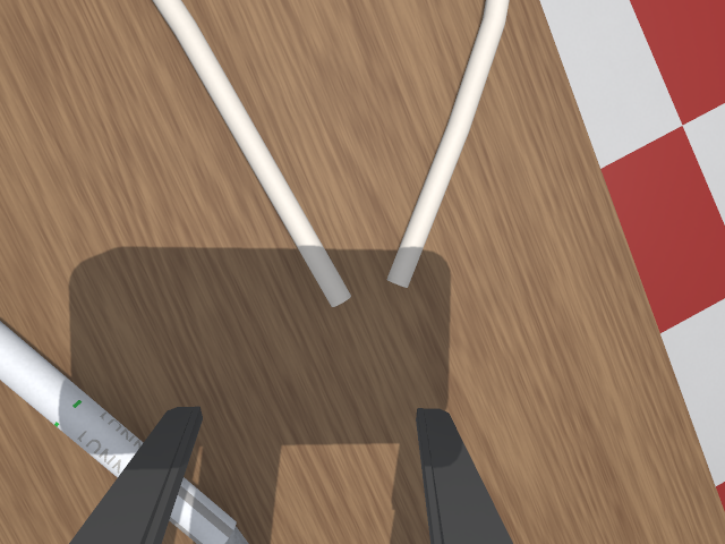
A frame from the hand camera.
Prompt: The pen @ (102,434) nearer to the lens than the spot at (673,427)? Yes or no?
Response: Yes

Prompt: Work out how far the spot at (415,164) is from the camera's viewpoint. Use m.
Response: 0.119

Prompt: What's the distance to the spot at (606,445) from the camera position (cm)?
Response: 12.9

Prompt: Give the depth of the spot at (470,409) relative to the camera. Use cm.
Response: 12.5

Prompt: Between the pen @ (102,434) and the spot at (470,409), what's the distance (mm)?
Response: 86

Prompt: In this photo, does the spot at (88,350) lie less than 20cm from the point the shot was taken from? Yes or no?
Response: Yes

